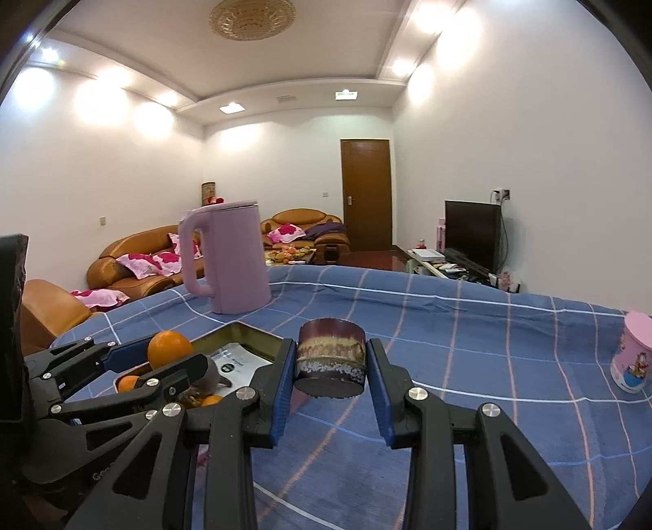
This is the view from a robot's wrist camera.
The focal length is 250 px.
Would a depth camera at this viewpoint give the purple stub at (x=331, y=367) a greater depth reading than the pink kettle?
No
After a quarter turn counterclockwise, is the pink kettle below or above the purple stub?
Below
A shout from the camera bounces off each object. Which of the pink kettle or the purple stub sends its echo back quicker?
The purple stub
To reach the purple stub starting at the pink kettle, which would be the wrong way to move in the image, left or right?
Left
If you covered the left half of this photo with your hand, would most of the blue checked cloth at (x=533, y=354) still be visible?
Yes
